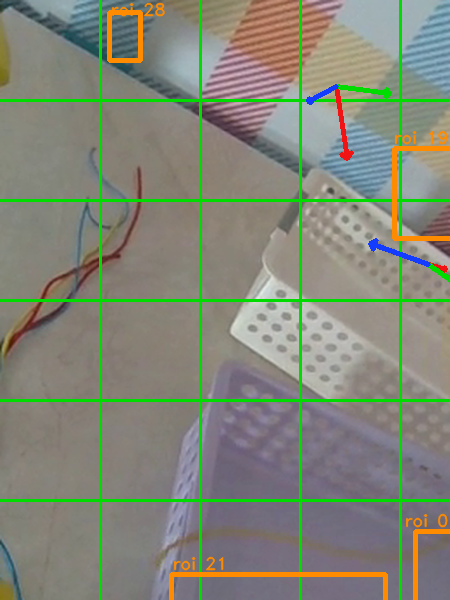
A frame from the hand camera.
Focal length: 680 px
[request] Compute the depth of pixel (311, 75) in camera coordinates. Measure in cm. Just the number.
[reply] 80.8
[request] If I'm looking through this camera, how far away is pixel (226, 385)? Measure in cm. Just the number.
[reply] 42.6
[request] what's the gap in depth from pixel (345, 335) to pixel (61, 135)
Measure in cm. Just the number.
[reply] 12.1
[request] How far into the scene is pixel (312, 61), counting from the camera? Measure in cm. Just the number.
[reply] 79.7
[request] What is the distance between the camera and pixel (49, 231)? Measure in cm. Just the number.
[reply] 55.9
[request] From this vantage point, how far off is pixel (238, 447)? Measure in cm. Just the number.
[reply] 48.8
